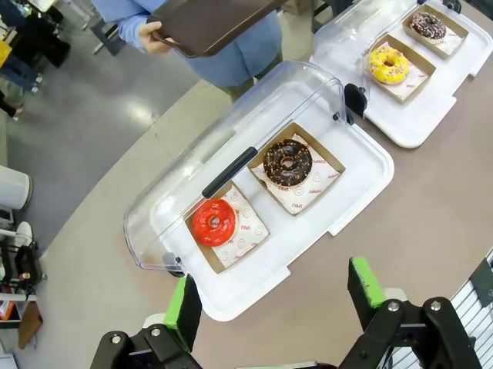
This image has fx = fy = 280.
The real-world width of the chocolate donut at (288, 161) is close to 9.2 centimetres.
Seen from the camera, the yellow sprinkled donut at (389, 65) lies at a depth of 50.1 centimetres.
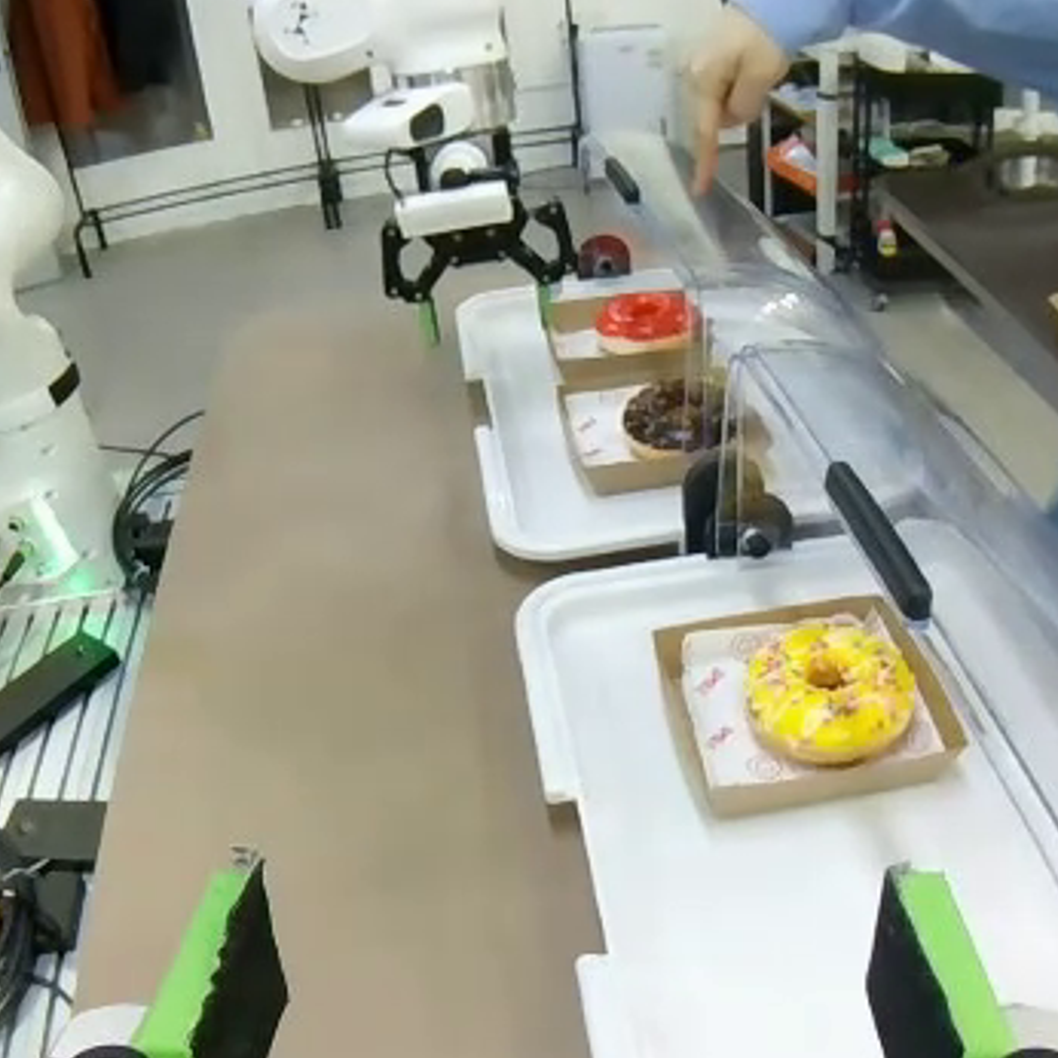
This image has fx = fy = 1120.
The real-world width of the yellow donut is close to 9.0 centimetres.
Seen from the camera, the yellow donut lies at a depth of 57.7 centimetres.
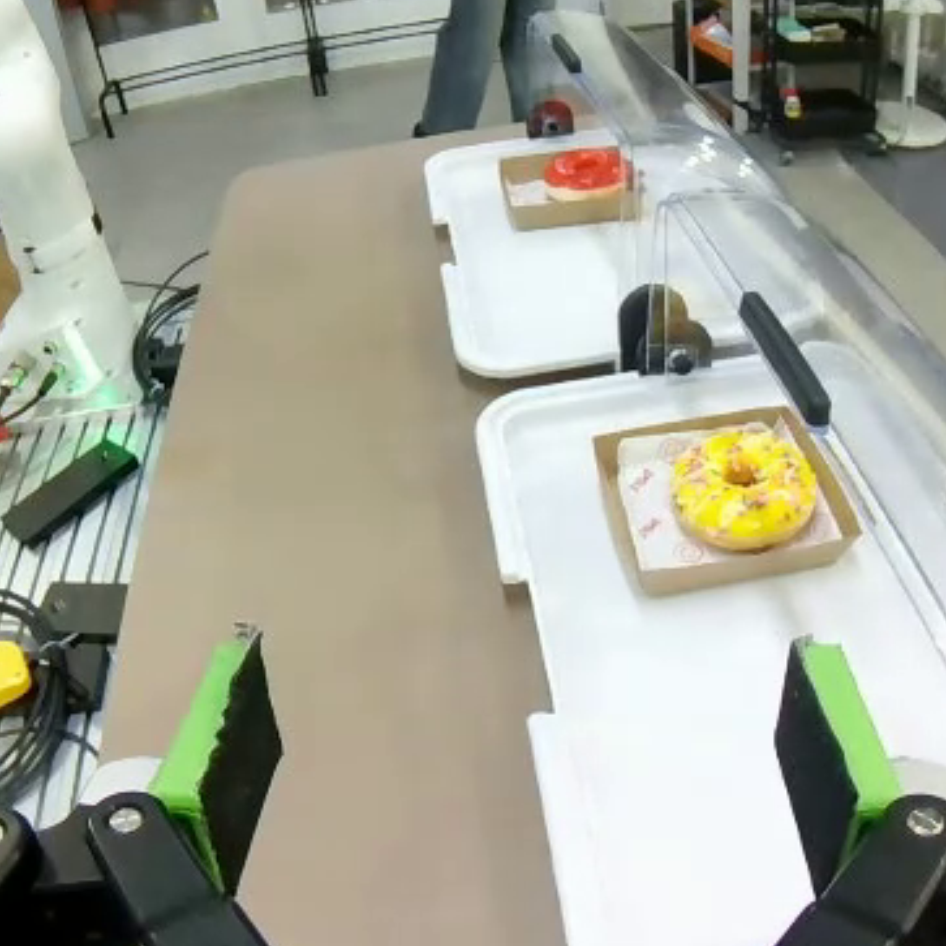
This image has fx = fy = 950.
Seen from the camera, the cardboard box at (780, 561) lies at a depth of 54.8 centimetres.
